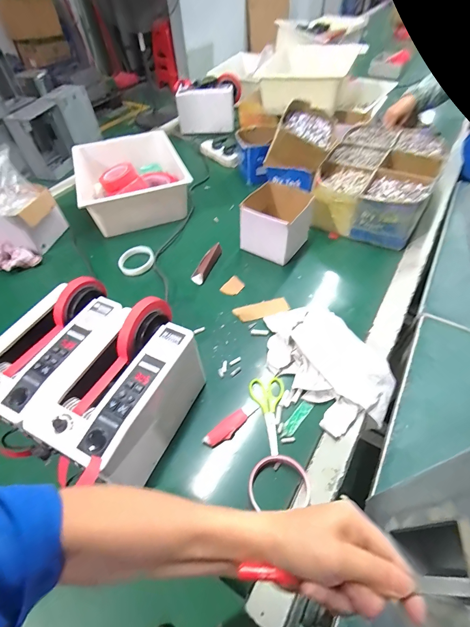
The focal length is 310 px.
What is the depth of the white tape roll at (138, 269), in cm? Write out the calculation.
Edges: (118, 261), (155, 261)
True size across the view ≈ 9.3 cm
Apparent size = 155 - 118 = 37 px
Depth = focal length * true size / apparent size = 310 * 9.3 / 37 = 77.9 cm
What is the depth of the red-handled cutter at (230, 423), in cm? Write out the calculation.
Edges: (207, 446), (255, 403)
True size across the view ≈ 10.6 cm
Apparent size = sqrt((255 - 207)^2 + (446 - 403)^2) = 64 px
Depth = focal length * true size / apparent size = 310 * 10.6 / 64 = 51.3 cm
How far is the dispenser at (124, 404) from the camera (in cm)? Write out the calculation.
Edges: (155, 297), (59, 453)
True size across the view ≈ 28.0 cm
Apparent size = sqrt((155 - 59)^2 + (453 - 297)^2) = 183 px
Depth = focal length * true size / apparent size = 310 * 28.0 / 183 = 47.4 cm
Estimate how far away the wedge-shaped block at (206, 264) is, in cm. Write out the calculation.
Edges: (219, 244), (194, 283)
True size across the view ≈ 11.3 cm
Apparent size = sqrt((219 - 194)^2 + (283 - 244)^2) = 46 px
Depth = focal length * true size / apparent size = 310 * 11.3 / 46 = 76.2 cm
